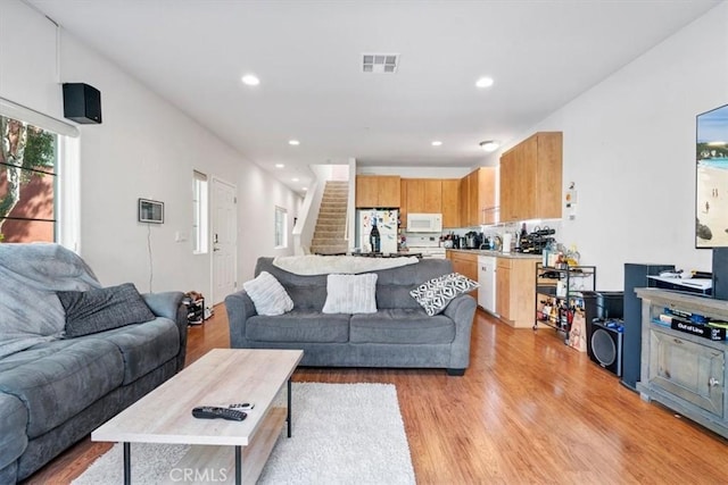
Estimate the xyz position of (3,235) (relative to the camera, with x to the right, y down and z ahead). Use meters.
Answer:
(-2.53, -0.05, 2.47)

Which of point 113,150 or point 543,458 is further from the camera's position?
point 113,150

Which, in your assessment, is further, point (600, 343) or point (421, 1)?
point (600, 343)

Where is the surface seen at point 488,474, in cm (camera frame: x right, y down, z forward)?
(59, 110, 166)

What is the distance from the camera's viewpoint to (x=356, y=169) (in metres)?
7.57

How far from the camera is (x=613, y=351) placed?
9.35 feet

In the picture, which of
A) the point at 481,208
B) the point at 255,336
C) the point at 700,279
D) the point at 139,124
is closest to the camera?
the point at 700,279

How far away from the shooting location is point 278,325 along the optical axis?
2.88m

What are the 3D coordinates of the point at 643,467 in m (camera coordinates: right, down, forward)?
(1.37, 1.10, 1.72)

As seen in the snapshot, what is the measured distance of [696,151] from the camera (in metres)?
2.53

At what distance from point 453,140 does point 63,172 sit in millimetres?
4834

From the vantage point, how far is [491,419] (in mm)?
2162

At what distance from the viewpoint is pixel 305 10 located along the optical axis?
2457 millimetres

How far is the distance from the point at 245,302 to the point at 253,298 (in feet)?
0.29

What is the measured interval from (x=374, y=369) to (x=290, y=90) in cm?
295

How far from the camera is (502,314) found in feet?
15.1

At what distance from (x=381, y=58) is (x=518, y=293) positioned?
311cm

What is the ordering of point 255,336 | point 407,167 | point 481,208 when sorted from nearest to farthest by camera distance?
point 255,336
point 481,208
point 407,167

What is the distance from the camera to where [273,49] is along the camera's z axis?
9.72ft

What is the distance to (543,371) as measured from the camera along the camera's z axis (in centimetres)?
294

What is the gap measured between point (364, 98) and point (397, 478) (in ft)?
11.7

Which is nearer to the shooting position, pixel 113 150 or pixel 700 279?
pixel 700 279

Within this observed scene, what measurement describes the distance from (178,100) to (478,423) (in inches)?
175
